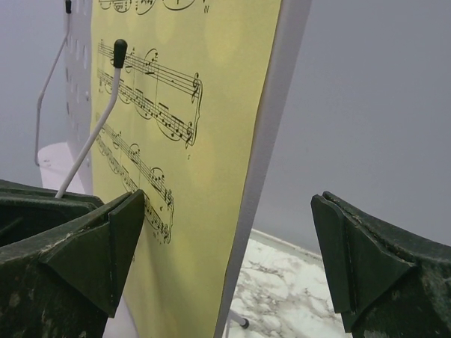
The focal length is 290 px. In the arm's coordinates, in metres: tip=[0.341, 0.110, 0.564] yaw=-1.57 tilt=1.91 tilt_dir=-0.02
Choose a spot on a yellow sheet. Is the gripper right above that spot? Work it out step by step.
Yellow sheet: pixel (175, 139)
Going straight down, the gripper lands at: (230, 199)
Offset right in the picture ≈ -0.016 m
Offset up in the picture ≈ -0.014 m, after correcting for the viewing angle (in raw pixels, the point is above the landing spot)
Picture right, in the arm's axes = (cos(yaw), sin(yaw)) = (cos(-1.57), sin(-1.57)) = (0.001, -1.000)
Picture up, in the arm's axes = (-sin(yaw), cos(yaw)) = (1.000, 0.001)
Move = offset right * picture right + offset up * picture up = -0.016 * (0.001, -1.000) + (-0.014) * (1.000, 0.001) = (-0.014, 0.016) m
Goal = tip + move = (0.341, 0.110) + (-0.014, 0.016) = (0.327, 0.126) m
Length of the move = sqrt((-0.014)^2 + 0.016^2) = 0.021 m
Lined up (within 0.02 m)? 0.021 >= 0.02, so no
